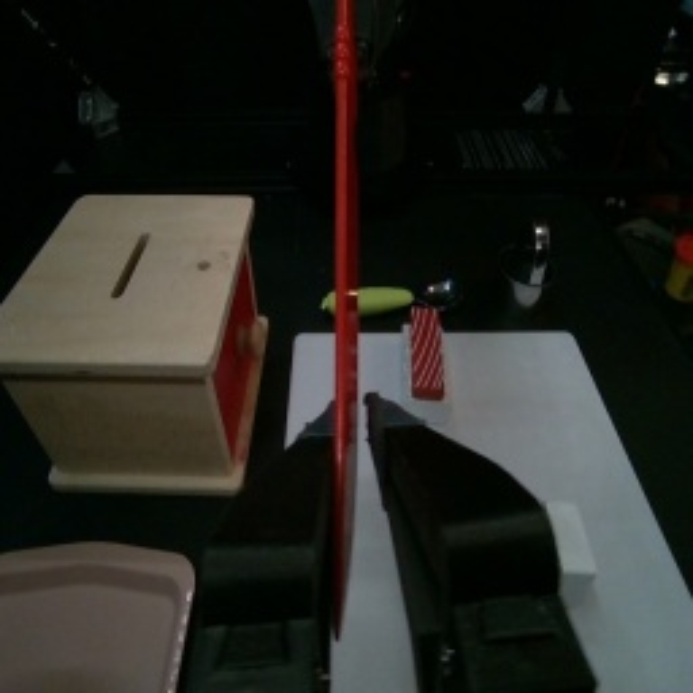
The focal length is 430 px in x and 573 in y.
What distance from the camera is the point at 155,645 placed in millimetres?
258

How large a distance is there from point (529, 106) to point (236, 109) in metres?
0.503

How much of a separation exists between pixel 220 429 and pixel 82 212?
179 millimetres

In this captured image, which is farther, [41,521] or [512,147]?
[512,147]

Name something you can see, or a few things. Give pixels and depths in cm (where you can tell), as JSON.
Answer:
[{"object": "white sushi roll", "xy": [569, 542], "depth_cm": 25.1}, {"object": "blade", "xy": [342, 244]}, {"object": "white board", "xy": [502, 407], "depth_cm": 36.2}]

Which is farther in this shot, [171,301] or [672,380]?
[672,380]

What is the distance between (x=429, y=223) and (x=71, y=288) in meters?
0.386

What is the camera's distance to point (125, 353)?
245 mm

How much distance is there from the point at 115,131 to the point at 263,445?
0.544 meters

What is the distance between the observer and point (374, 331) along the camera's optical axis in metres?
0.418

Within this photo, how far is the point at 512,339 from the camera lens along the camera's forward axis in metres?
0.409

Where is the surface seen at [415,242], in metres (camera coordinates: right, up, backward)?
(0.081, 0.097, -0.503)

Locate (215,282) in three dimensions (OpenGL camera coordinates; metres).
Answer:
(-0.088, 0.034, -0.284)

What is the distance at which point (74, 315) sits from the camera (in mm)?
264

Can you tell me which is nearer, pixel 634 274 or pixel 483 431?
pixel 483 431

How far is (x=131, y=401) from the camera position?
0.268 m

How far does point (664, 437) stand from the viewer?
1.140 ft

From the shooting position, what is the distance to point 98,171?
590mm
